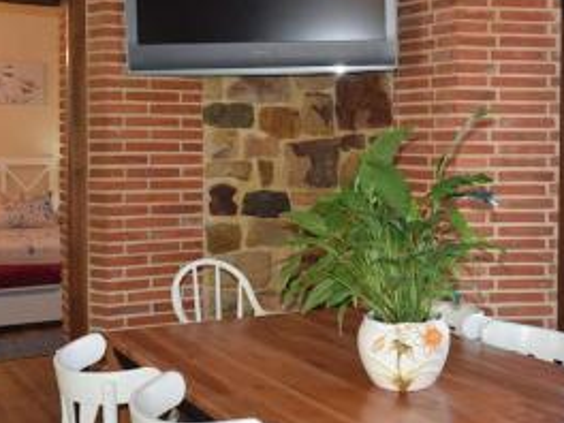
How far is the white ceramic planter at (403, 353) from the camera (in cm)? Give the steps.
Endpoints: (356, 346), (450, 346)
Actual size ≈ 24.5 cm
Size in the image = 450 - 356 = 94 px
Focal length ≈ 960 px
Distance = focal length × actual size / size in the image = 960 × 24.5 / 94 = 250.2 cm
